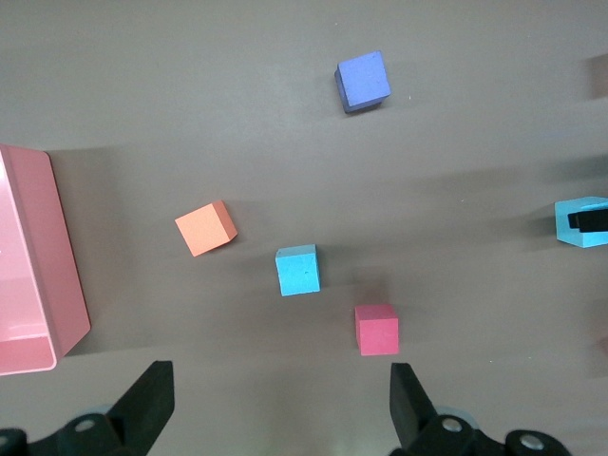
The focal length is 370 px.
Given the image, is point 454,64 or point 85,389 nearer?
point 454,64

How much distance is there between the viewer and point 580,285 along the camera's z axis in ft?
1.989

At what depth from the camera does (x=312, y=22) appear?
530mm

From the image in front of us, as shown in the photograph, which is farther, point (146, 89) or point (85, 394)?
point (85, 394)

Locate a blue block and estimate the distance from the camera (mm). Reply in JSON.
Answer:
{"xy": [581, 239], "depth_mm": 541}

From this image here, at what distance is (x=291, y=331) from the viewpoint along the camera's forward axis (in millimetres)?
621

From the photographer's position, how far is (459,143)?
1.846ft

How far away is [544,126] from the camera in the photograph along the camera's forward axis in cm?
55.8

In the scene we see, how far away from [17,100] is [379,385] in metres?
0.736

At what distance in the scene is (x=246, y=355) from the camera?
630 mm

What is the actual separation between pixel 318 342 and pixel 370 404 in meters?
0.151

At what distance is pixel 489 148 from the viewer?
564mm

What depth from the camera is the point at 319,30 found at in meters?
0.533

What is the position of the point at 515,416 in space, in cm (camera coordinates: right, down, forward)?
(37.3, 33.0, 65.2)

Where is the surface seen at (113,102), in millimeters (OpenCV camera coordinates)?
(-292, -196, 551)

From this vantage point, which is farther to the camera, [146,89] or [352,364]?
[352,364]

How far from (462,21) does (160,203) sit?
0.529 meters

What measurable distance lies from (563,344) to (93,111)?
85.5 centimetres
